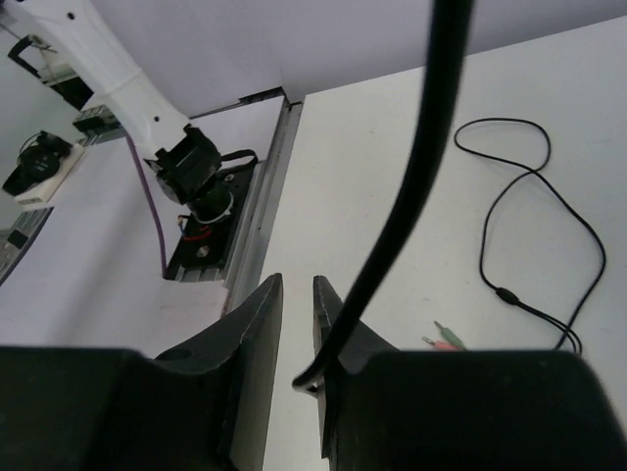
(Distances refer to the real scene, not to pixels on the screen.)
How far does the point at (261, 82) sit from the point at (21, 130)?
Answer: 214.1 cm
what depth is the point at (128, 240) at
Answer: 64.3 cm
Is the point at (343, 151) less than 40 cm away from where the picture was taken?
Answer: No
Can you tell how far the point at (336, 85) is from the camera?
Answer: 74.2 cm
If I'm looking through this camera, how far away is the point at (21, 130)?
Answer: 217.3 cm
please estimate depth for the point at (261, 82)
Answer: 75.7 cm
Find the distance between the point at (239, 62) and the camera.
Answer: 72.8 cm
